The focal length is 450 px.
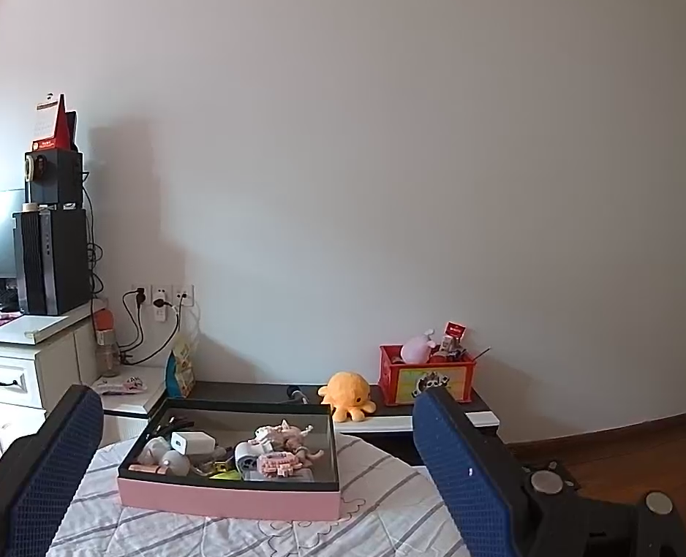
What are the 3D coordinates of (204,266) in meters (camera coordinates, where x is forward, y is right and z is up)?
(1.649, -0.522, 0.046)

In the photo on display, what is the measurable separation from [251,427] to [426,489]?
1.015 ft

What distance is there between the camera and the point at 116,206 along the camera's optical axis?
1.587 m

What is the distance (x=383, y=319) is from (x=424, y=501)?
47.43 inches

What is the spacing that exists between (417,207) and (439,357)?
1.852ft

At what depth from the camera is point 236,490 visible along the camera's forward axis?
487 millimetres

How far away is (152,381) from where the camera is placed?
1.504 meters

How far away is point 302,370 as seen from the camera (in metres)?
1.732

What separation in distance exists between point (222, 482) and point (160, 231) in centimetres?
132.6

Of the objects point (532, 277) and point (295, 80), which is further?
point (532, 277)

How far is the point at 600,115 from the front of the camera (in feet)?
5.683

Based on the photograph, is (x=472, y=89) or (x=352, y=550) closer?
(x=352, y=550)

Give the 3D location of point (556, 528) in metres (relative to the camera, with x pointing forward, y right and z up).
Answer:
(0.071, 0.044, -0.047)

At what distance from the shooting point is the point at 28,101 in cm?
148.8

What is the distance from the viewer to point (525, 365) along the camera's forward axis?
182.7 centimetres

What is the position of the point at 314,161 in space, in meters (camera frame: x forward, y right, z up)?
(1.645, -0.097, 0.436)

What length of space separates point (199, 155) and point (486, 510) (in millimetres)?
1698

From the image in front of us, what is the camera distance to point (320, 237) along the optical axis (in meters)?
1.680

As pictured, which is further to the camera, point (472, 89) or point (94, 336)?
point (472, 89)

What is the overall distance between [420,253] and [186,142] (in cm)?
99.0

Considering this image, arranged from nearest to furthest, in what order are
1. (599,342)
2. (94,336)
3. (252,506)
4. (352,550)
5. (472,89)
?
1. (352,550)
2. (252,506)
3. (94,336)
4. (472,89)
5. (599,342)

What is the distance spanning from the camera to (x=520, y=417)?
186.1 cm

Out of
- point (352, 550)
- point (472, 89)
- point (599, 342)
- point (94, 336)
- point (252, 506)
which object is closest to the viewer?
point (352, 550)
